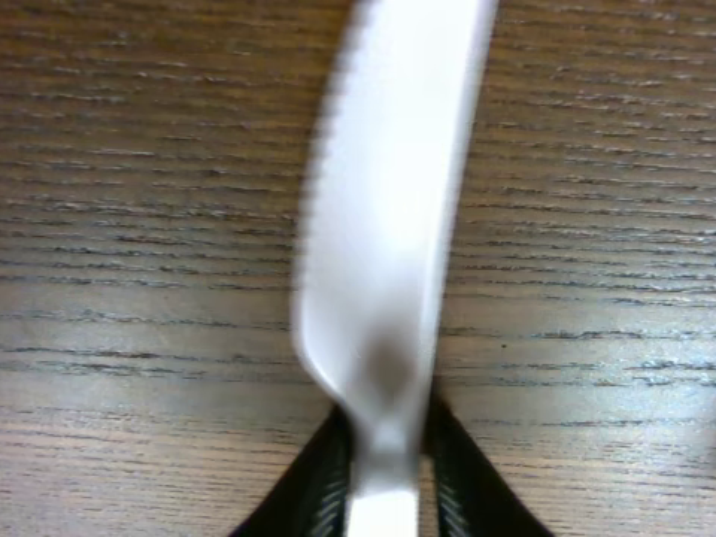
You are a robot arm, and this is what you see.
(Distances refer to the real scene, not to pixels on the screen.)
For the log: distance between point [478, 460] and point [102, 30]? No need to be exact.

The straight-line distance between point [478, 460] and point [102, 30] is 82 mm.

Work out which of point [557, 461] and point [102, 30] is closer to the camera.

Of point [557, 461] and point [102, 30], the shallower in depth is point [102, 30].

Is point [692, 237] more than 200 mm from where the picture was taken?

No.

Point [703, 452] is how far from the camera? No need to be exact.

Point [703, 452] appears at a camera distance of 95 mm.

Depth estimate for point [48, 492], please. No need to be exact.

Relative to the camera, point [48, 492] sits at a depth of 114 mm.

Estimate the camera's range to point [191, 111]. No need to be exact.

The distance between the camera and point [191, 111] comes out to 75 mm.

